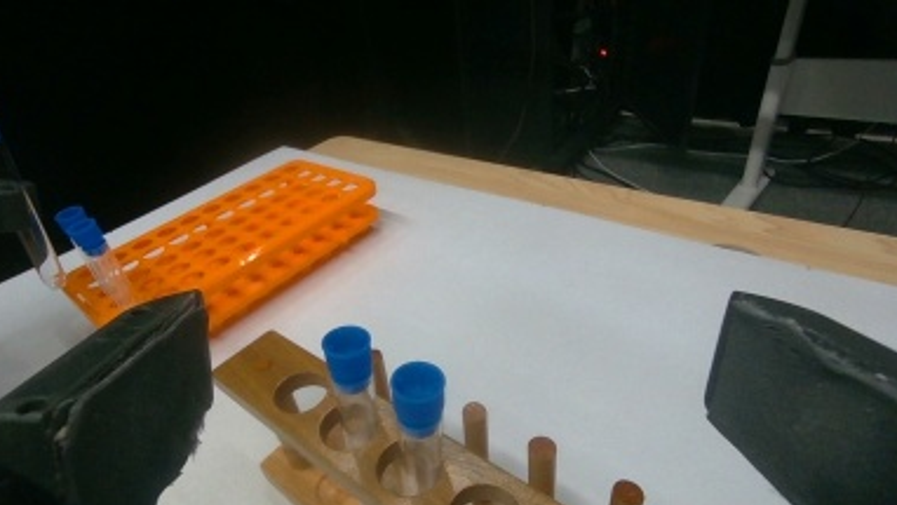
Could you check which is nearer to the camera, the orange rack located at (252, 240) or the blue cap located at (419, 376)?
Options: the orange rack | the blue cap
the blue cap
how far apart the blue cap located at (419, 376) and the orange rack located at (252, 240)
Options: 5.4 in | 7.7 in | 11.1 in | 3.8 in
11.1 in
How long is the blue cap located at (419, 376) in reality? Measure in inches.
0.8 in
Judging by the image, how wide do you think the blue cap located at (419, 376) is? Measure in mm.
14 mm
